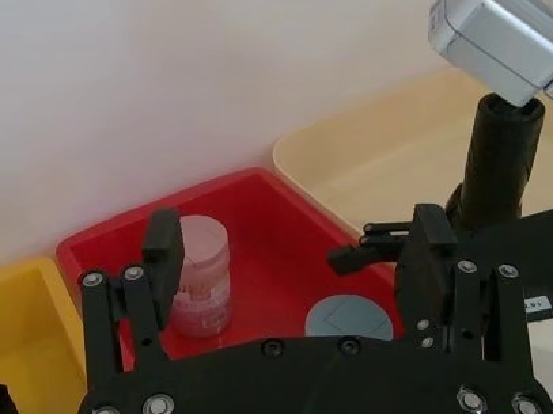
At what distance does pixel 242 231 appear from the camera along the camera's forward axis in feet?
1.589

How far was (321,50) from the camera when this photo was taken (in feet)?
1.584

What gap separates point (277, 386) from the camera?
0.104m

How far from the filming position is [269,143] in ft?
1.641

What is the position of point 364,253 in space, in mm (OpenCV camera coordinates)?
(45, 23, 274)

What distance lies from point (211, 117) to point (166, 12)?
0.097 meters

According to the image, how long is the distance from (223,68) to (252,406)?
35.9 cm

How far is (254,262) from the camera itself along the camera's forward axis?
0.479 metres

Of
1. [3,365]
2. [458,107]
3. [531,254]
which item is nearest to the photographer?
[531,254]

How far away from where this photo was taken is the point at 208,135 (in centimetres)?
44.7

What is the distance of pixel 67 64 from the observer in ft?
1.113

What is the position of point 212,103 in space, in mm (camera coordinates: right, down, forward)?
(-52, -84, 434)

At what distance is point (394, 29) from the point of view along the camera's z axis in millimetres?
523

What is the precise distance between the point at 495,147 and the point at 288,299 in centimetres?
20.3

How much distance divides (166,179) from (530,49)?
0.325 m

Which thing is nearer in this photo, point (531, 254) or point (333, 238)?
point (531, 254)

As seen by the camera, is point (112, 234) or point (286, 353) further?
point (112, 234)
